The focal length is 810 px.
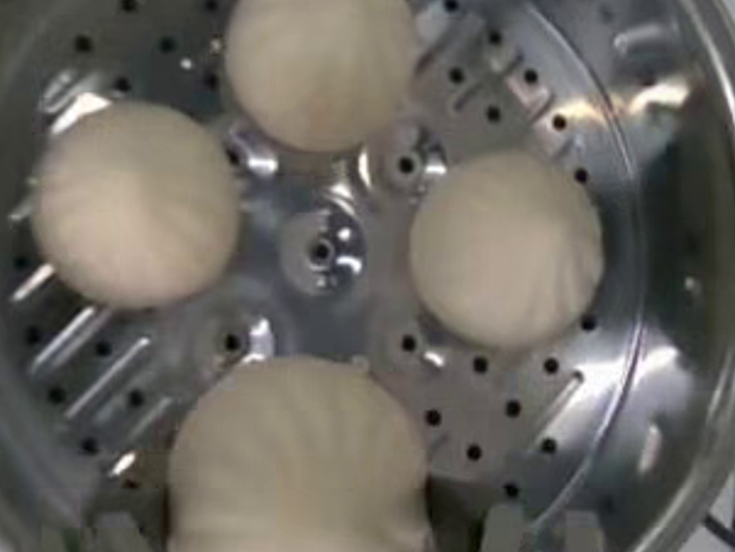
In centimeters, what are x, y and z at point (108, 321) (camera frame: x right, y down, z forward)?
(-9.8, 1.7, 29.5)

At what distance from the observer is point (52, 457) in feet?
0.922

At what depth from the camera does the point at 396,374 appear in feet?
1.042

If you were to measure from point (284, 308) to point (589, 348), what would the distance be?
120mm

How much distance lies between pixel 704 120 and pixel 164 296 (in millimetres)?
203

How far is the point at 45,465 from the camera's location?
27.8 cm

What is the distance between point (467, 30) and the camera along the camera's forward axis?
330 mm

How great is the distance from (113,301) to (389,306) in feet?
0.349

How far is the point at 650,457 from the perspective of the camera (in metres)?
0.301

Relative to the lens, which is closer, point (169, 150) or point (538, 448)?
point (169, 150)

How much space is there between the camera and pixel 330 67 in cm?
28.5

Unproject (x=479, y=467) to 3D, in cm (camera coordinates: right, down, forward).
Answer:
(4.3, 7.5, 31.7)

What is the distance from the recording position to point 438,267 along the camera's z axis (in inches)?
12.06

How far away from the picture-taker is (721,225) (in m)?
0.307

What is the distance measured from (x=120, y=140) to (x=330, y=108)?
7.5 centimetres

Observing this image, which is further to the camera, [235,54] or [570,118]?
[570,118]

